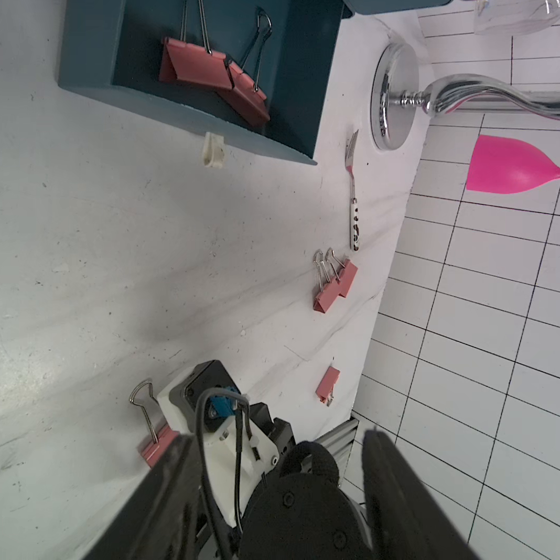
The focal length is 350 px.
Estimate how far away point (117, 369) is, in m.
0.269
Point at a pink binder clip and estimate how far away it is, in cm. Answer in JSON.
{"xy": [192, 65], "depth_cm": 24.4}
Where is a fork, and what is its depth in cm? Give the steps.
Position in the image: (350, 148)
Opposite edges: (351, 136), (353, 250)
Size in pixels = sqrt((353 - 351)^2 + (250 - 136)^2) = 114 px
Actual size: about 17.0 cm
Distance from the camera = focal length * actual size / size in pixels = 350 * 17.0 / 114 = 52.2 cm
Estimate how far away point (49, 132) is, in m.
0.198
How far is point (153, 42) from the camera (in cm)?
23.3
